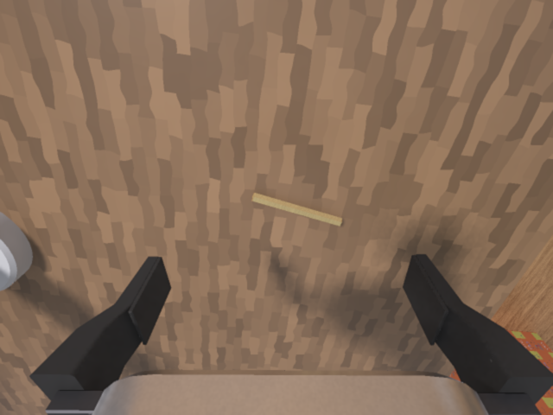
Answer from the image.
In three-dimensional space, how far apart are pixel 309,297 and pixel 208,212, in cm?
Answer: roughly 12.7 centimetres
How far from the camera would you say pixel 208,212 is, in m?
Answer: roughly 0.224 metres
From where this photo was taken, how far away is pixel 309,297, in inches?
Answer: roughly 10.6 inches
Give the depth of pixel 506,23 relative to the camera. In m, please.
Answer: roughly 0.160 metres
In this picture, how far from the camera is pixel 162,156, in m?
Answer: roughly 0.201 metres
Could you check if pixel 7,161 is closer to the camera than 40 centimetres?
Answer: yes
